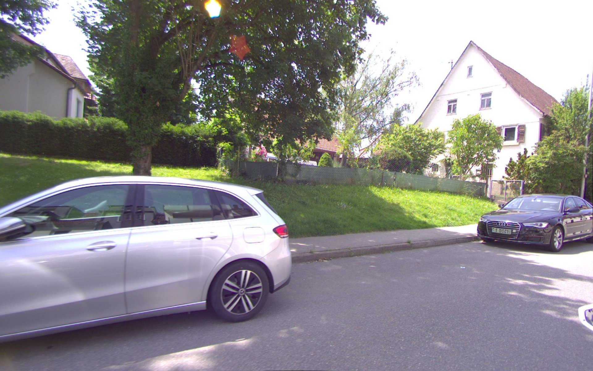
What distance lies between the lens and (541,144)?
756 inches

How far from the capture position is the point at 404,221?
1035 cm

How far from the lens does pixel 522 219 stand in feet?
26.3

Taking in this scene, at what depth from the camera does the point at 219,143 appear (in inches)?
667

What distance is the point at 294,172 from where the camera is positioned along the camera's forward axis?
11987mm

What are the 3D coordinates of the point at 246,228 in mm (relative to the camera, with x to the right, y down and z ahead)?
(-593, 438, 3417)

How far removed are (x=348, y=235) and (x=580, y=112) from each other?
70.1 feet

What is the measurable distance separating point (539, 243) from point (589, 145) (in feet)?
53.5

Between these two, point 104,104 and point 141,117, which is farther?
point 104,104

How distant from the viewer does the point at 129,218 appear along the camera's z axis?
2.83 m

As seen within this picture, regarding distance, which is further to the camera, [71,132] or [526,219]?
[71,132]

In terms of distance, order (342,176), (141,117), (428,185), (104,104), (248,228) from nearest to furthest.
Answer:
(248,228) → (141,117) → (342,176) → (428,185) → (104,104)

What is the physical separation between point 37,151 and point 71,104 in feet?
18.7

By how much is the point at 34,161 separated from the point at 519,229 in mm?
16830

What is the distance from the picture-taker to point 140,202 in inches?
121

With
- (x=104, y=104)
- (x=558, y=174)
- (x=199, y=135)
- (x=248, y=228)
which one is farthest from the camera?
(x=104, y=104)

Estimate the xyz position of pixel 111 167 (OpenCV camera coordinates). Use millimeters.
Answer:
(-8421, -873, 13653)

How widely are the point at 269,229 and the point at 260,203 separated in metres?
0.33

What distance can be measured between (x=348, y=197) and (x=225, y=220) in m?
8.23

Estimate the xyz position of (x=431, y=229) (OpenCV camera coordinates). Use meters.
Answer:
(4.25, 1.28, 9.72)

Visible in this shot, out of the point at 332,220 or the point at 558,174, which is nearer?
the point at 332,220

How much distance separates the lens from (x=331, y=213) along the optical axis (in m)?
9.51

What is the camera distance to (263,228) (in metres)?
3.51
